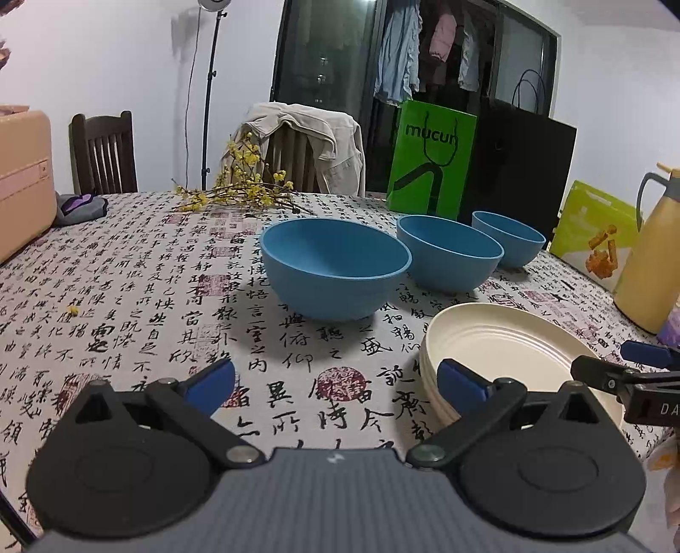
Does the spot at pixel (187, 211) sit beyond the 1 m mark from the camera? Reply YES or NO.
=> NO
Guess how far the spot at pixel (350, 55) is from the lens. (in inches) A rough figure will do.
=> 71 in
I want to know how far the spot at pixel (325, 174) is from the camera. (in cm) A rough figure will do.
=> 134 cm
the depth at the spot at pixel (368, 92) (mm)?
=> 1932 mm
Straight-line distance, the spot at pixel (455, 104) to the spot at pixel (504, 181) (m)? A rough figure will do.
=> 3.18 m
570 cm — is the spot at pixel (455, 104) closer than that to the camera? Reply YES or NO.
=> YES
